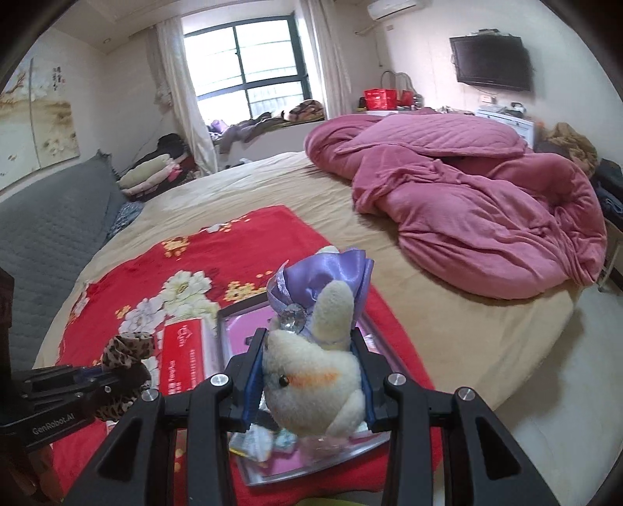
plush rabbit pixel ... (311, 385)
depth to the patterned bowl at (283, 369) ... No patterned bowl visible
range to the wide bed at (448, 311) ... 35.2cm
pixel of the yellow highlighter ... Not in the image
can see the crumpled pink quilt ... Yes
